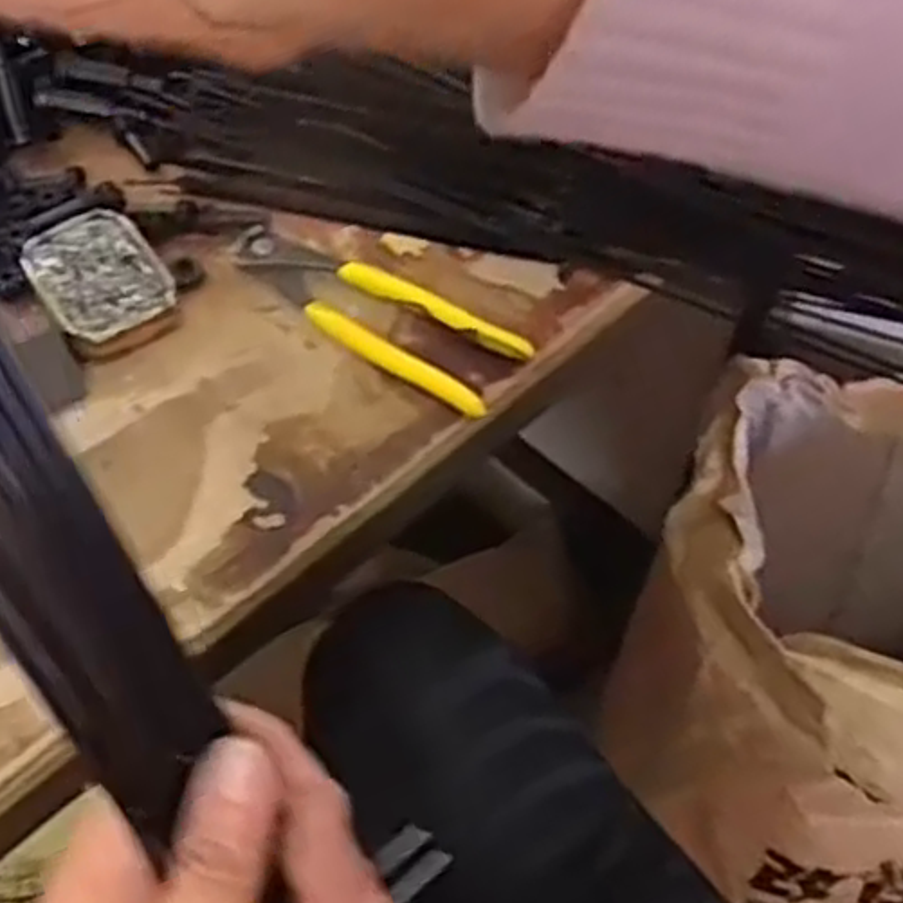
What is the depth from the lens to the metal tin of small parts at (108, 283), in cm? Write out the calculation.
Edge pixels: (68, 218), (136, 346)
True size across the view ≈ 7.6 cm
Size in the image = sqrt((136 - 68)^2 + (346 - 218)^2) = 145 px
Focal length ≈ 1120 px
Distance = focal length * true size / size in the image = 1120 * 7.6 / 145 = 58.7 cm
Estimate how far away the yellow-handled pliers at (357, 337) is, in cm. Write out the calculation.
Edge pixels: (251, 226), (524, 362)
True size across the view ≈ 15.6 cm
Size in the image = sqrt((524 - 251)^2 + (362 - 226)^2) = 305 px
Distance = focal length * true size / size in the image = 1120 * 15.6 / 305 = 57.3 cm
